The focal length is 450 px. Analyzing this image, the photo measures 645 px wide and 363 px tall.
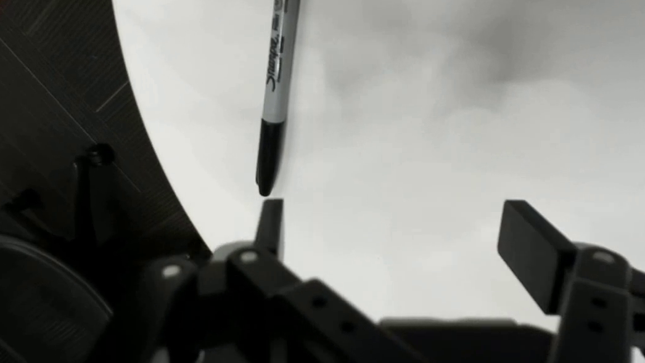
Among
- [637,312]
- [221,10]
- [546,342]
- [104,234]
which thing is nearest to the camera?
[546,342]

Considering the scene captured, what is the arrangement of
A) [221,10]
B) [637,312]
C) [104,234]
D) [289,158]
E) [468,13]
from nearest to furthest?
[637,312] < [468,13] < [221,10] < [289,158] < [104,234]

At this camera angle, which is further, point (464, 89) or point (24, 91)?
point (24, 91)

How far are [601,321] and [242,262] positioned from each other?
0.078 metres

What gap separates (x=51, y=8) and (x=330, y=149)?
3.581 feet

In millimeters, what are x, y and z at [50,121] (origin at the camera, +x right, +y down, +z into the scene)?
(-740, -165, 1201)

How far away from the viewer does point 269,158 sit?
24.7cm

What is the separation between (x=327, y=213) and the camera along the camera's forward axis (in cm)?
26.0

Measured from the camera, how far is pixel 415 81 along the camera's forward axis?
21.8cm

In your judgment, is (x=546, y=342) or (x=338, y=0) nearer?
(x=546, y=342)

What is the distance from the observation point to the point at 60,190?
1316mm

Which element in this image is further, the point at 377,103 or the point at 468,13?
the point at 377,103

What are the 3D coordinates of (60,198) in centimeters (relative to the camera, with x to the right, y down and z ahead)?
(-78.4, 5.0, 133.1)

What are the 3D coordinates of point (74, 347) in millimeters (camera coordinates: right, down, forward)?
(-548, 367, 993)

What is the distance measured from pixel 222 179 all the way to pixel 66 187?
48.86 inches

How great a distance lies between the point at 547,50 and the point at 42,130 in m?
1.351

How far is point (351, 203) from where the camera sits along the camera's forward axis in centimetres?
25.5

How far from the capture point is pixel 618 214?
216mm

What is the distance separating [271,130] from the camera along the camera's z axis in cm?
23.9

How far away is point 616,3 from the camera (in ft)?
0.607

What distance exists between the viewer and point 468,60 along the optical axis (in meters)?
0.208

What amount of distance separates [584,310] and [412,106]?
0.147 metres
